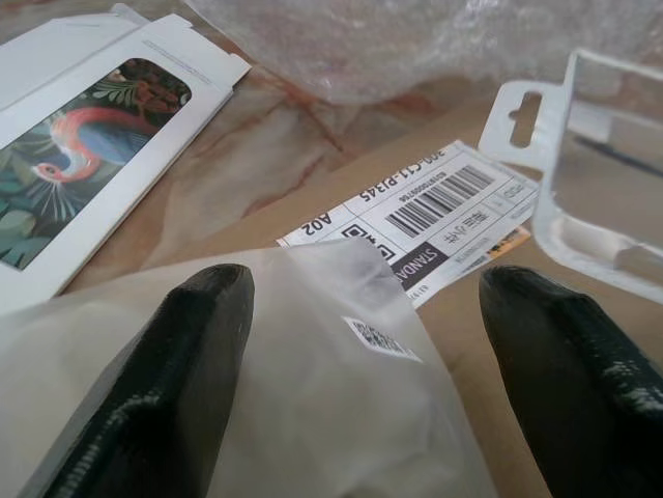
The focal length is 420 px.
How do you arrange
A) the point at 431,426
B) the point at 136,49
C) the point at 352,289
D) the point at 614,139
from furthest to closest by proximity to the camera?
the point at 136,49
the point at 614,139
the point at 352,289
the point at 431,426

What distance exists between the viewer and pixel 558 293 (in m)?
0.075

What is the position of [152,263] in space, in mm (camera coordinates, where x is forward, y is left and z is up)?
(149, 65, -6)

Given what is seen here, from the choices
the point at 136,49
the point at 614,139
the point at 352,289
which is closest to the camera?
the point at 352,289

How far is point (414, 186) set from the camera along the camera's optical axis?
0.541 ft

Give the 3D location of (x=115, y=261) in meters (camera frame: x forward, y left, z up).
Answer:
(0.150, 0.078, -0.006)

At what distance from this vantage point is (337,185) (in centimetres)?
17.1

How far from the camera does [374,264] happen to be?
138 mm

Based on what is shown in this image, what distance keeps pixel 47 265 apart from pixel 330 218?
9.6 centimetres

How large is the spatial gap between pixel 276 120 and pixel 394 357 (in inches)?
6.18

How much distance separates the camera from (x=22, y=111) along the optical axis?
17.4cm

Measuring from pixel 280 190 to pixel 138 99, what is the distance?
0.085 meters

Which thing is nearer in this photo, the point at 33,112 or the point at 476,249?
the point at 476,249

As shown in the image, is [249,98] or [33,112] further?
[249,98]

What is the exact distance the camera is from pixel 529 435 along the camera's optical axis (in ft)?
0.260

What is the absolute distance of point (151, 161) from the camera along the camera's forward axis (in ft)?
0.600

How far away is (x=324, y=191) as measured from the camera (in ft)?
0.554

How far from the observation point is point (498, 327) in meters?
0.091

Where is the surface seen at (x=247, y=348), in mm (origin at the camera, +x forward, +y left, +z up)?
(106, 22, -25)

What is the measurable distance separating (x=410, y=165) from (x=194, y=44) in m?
0.151

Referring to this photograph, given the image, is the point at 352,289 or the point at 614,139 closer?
the point at 352,289

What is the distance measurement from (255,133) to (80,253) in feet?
0.333
